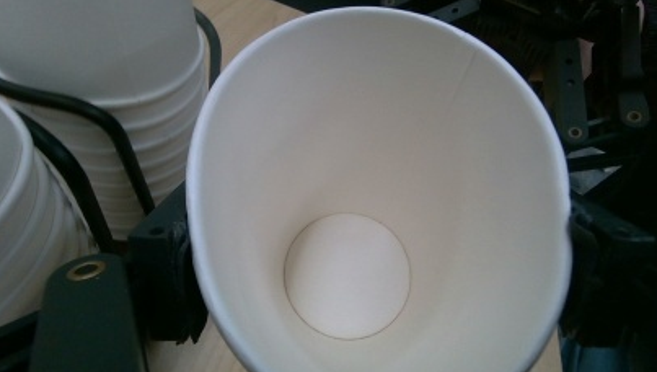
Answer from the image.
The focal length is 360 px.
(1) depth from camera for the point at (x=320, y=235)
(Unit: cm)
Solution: I'd estimate 15 cm.
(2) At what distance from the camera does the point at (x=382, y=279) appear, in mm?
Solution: 136 mm.
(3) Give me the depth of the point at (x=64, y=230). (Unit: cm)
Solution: 13 cm, roughly.
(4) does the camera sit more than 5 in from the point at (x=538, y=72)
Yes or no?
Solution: Yes
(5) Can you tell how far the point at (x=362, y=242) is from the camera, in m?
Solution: Looks like 0.14 m.
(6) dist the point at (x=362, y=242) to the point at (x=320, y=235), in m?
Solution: Looks like 0.02 m.
